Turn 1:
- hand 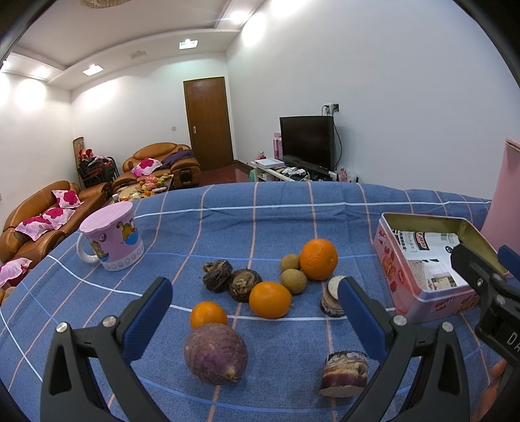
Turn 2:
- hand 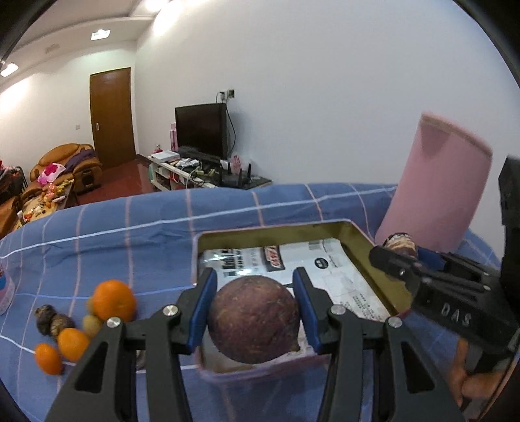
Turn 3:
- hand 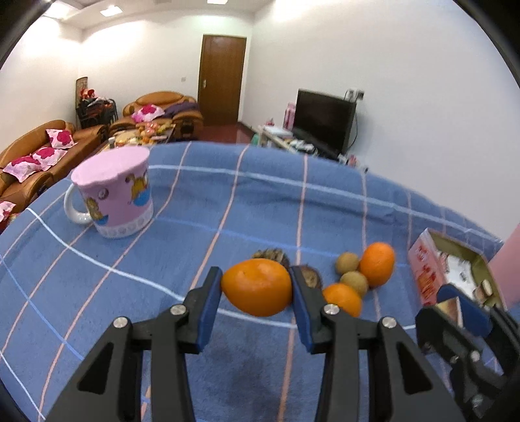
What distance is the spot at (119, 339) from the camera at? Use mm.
52 millimetres
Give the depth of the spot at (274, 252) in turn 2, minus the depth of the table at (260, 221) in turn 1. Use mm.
-56 millimetres
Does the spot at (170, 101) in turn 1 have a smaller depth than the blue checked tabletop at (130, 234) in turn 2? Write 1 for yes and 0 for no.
0
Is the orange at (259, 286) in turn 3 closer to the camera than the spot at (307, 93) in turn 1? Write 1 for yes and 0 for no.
1
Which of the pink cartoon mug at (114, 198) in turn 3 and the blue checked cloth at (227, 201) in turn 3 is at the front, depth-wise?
the pink cartoon mug
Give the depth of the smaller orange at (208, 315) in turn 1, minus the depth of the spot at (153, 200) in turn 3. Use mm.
-98 millimetres
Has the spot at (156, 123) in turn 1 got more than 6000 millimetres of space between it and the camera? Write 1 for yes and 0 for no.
0
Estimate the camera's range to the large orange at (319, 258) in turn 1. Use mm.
198 millimetres
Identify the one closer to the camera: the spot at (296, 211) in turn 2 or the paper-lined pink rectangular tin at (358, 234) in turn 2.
the paper-lined pink rectangular tin at (358, 234) in turn 2
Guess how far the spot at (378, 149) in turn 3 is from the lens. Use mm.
1156 millimetres
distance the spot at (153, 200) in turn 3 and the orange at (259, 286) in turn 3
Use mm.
221 millimetres
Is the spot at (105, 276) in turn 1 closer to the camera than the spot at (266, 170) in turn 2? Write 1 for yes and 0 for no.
1
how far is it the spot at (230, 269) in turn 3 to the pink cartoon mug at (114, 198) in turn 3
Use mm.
149 millimetres
